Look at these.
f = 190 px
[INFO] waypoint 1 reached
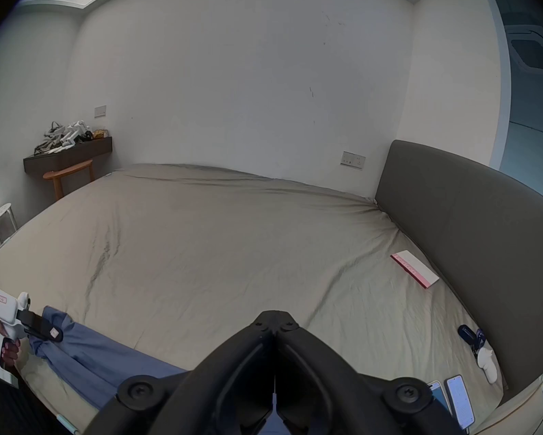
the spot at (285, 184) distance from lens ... 127.4 cm.
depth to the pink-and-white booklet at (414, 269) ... 62.4 cm.
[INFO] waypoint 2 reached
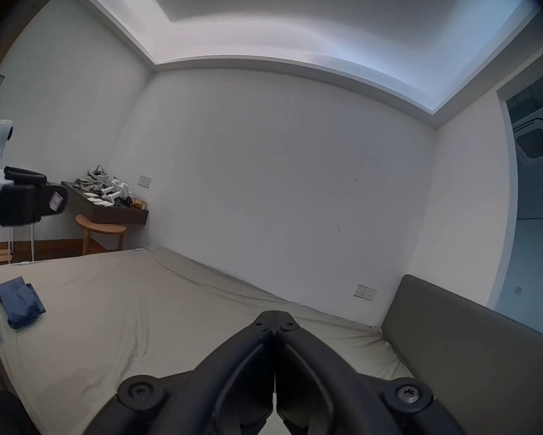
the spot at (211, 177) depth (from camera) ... 153.4 cm.
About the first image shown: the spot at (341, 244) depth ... 72.0 cm.
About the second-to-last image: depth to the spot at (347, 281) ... 53.6 cm.
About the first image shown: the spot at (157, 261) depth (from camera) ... 48.5 cm.
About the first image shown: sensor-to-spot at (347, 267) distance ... 59.5 cm.
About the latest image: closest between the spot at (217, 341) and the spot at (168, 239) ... The spot at (217, 341).
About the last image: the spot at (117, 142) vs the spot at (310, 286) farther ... The spot at (117, 142).
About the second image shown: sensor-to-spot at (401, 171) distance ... 131.8 cm.
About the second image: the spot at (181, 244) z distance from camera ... 154.1 cm.
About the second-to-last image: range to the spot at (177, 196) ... 87.7 cm.
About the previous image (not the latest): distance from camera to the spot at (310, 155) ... 130.2 cm.
